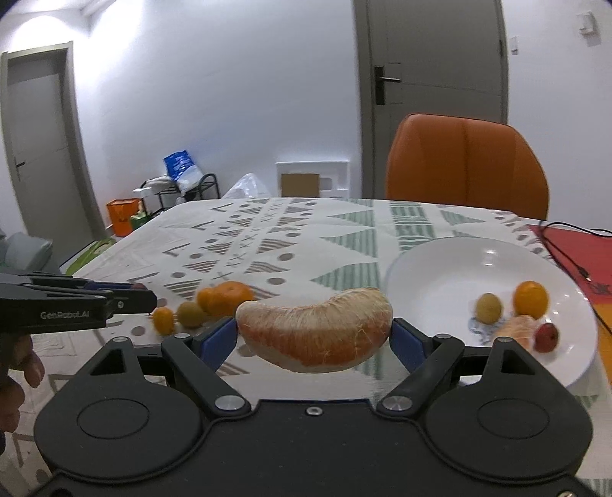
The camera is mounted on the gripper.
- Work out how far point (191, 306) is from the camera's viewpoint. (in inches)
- 9.9 in
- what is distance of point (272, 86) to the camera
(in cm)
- 153.6 cm
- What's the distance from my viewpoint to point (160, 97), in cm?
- 169.4 cm
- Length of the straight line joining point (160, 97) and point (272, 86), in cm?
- 93.4 cm
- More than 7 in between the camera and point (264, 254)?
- Yes
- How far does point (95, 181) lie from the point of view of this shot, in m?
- 2.091 m
